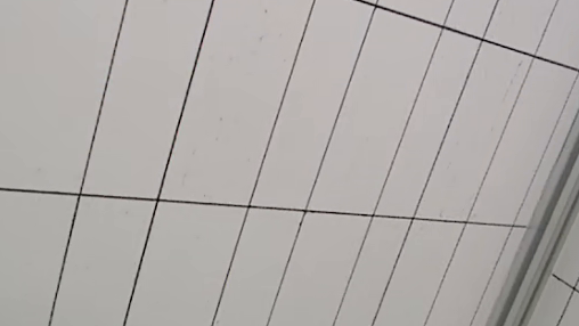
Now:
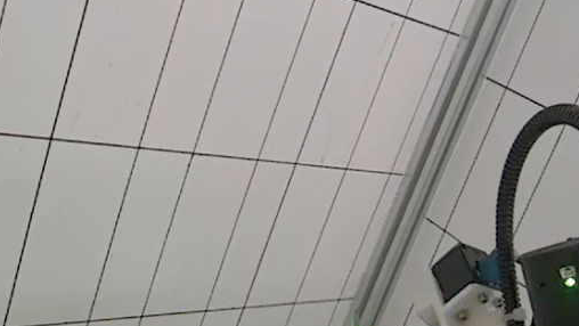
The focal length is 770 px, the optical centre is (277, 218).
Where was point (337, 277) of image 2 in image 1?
out of view
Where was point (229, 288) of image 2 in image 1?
out of view
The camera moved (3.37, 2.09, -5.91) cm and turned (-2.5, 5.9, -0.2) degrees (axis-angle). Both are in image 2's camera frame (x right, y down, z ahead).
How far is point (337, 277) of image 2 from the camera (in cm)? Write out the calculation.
Match in image 1: out of view, so can't triangulate
Estimated depth: about 90.6 cm
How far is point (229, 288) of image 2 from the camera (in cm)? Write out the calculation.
Match in image 1: out of view, so can't triangulate
Estimated depth: about 79.4 cm
